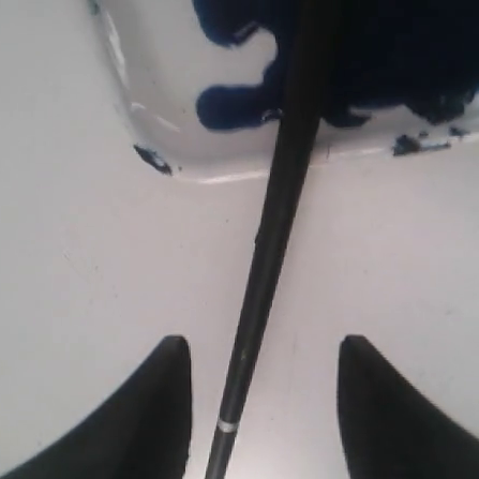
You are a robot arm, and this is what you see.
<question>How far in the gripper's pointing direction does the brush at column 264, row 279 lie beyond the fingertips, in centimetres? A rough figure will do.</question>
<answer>About 9 cm, forward only.</answer>
